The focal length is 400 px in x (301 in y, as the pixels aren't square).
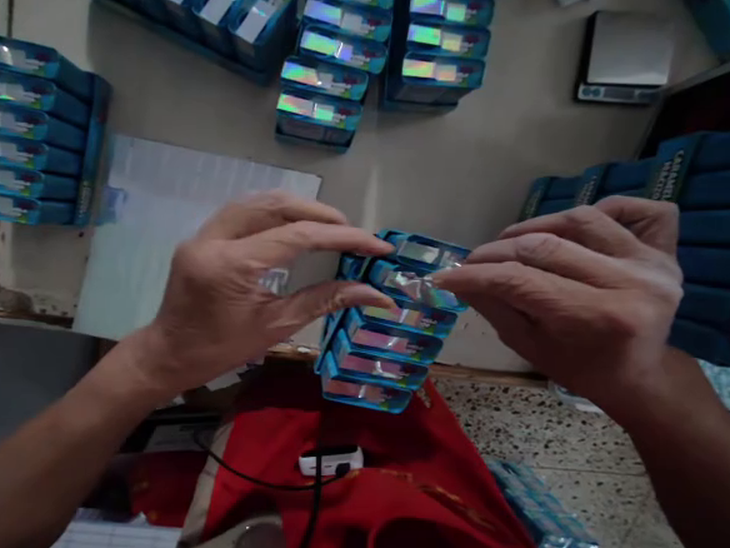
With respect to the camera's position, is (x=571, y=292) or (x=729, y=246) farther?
(x=729, y=246)

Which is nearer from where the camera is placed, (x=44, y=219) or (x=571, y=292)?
(x=571, y=292)

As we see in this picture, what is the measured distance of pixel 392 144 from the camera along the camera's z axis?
19.90 inches

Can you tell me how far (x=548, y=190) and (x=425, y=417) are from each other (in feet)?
1.371

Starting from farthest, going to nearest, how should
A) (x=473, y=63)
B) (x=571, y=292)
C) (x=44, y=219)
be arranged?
(x=473, y=63), (x=44, y=219), (x=571, y=292)

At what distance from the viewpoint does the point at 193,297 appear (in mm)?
164

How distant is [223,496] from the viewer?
398mm

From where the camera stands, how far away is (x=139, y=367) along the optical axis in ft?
0.606

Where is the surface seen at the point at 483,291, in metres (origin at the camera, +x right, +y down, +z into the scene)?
(0.051, 0.011, 0.183)

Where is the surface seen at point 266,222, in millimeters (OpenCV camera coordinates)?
(-45, -30, 180)

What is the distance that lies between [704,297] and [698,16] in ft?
1.680

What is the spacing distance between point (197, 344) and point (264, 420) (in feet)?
1.531

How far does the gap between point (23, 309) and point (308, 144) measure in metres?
0.456

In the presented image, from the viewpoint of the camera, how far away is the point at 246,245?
164 millimetres

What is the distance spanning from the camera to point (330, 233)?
174 mm

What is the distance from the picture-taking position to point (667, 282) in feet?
0.572

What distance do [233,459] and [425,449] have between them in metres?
0.238

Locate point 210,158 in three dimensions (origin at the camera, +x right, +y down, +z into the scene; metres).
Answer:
(-0.185, -0.179, 0.470)

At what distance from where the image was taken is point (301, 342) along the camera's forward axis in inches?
21.32

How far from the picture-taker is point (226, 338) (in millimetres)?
175

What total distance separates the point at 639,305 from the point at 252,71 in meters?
0.471

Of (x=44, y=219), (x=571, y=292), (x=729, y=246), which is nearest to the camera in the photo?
(x=571, y=292)
